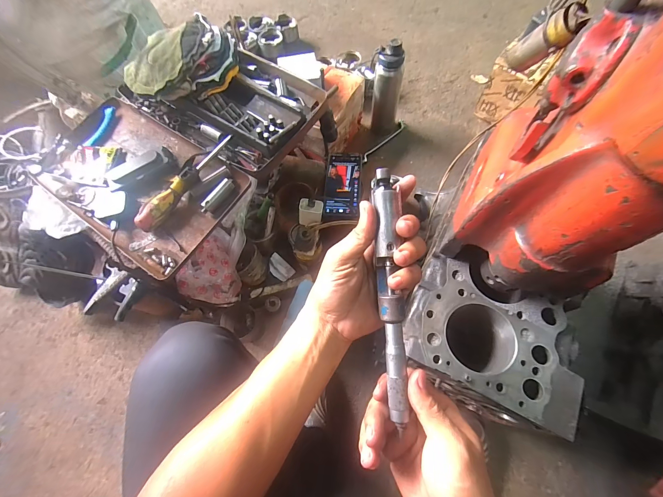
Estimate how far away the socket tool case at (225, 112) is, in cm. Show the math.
Edges: (119, 88), (337, 135)
Actual size ≈ 40.0 cm
Size in pixels = sqrt((337 - 119)^2 + (135 - 88)^2) = 223 px
Focal length ≈ 290 px
Distance from the camera = focal length * actual size / size in pixels = 290 * 40.0 / 223 = 52.0 cm
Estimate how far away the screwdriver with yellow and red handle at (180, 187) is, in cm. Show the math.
Edges: (230, 135), (138, 228)
Actual size ≈ 20.5 cm
Size in pixels = sqrt((230 - 138)^2 + (228 - 135)^2) = 131 px
Distance from the camera = focal length * actual size / size in pixels = 290 * 20.5 / 131 = 45.4 cm
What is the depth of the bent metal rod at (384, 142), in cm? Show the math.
Edges: (362, 161), (404, 122)
Actual size ≈ 18.6 cm
Size in pixels = sqrt((404 - 362)^2 + (161 - 122)^2) = 57 px
Distance from the camera = focal length * actual size / size in pixels = 290 * 18.6 / 57 = 94.6 cm
